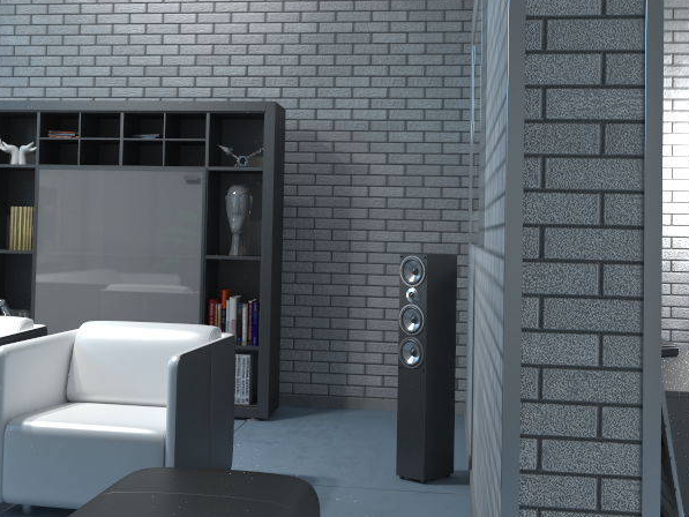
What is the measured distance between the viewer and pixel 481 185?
358 centimetres

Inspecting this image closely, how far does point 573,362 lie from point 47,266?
4763 millimetres

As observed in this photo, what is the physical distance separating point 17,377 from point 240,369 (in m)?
2.28

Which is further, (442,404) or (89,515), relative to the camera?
(442,404)

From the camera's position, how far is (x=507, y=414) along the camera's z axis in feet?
7.03

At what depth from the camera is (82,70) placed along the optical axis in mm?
6850

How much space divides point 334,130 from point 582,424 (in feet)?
15.5

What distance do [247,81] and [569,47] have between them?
4.81 metres

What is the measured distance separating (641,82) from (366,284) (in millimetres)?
4636

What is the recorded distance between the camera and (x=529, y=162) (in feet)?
6.99

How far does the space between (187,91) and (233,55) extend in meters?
0.39

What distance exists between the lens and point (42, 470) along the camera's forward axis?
391 centimetres

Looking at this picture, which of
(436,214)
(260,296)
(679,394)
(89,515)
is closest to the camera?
(89,515)

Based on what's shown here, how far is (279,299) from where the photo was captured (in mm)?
6482

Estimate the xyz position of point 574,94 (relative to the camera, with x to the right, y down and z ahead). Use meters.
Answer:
(0.47, -0.34, 2.12)

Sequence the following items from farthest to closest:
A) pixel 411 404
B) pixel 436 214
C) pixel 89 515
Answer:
pixel 436 214 > pixel 411 404 > pixel 89 515

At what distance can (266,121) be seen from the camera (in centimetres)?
613

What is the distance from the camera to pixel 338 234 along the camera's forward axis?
6697mm

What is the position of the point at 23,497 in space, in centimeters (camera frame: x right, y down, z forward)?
(-123, 92, 393)

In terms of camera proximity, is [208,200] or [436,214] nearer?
[208,200]

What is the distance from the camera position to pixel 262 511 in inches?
115

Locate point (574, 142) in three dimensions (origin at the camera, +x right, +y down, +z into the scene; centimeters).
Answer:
(47, -24, 212)

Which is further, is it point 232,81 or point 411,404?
point 232,81
